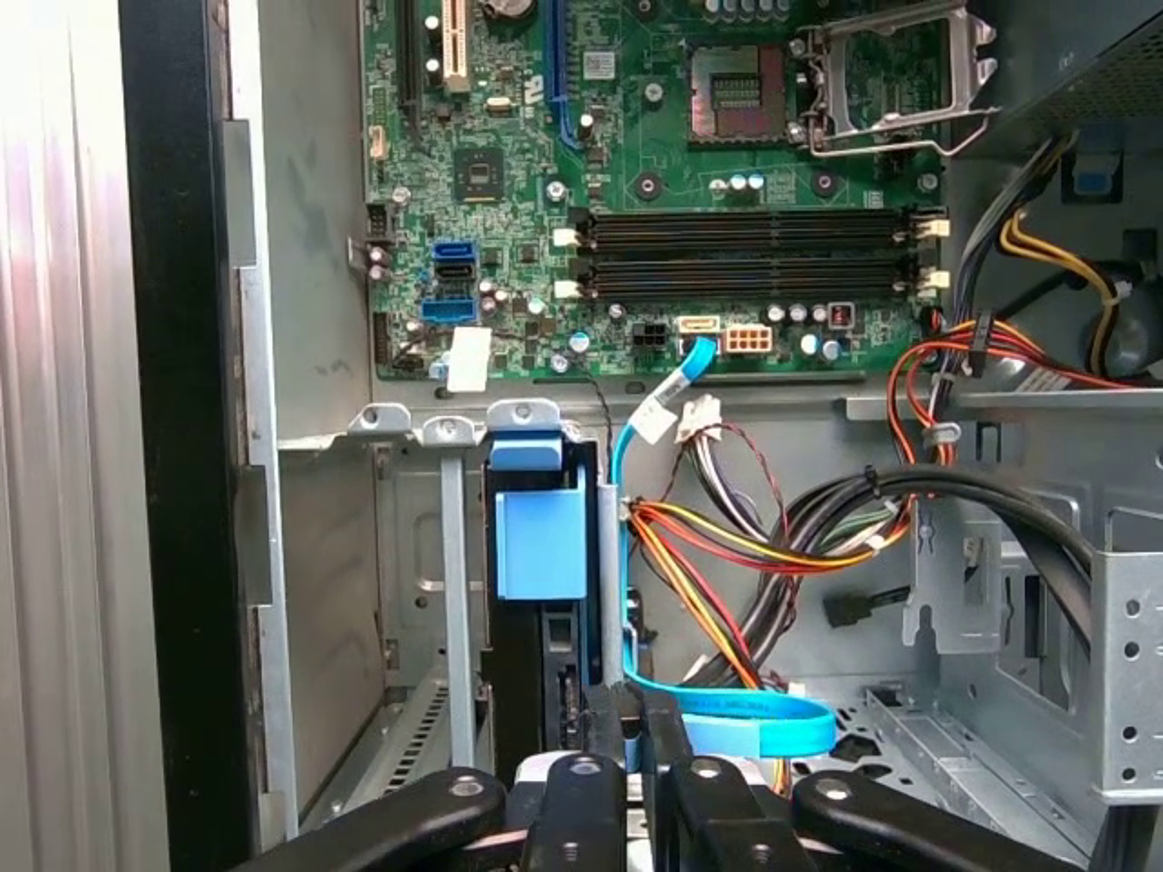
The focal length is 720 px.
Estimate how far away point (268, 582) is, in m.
0.165
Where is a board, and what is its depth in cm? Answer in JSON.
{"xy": [462, 173], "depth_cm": 30.5}
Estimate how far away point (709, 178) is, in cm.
30.6
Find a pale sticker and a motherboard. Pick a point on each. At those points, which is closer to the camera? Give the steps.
Pale sticker: pixel (469, 340), depth ~ 25.3 cm
Motherboard: pixel (604, 189), depth ~ 30.6 cm
Comparison: 25.3 < 30.6
Answer: pale sticker
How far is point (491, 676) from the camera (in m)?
0.178
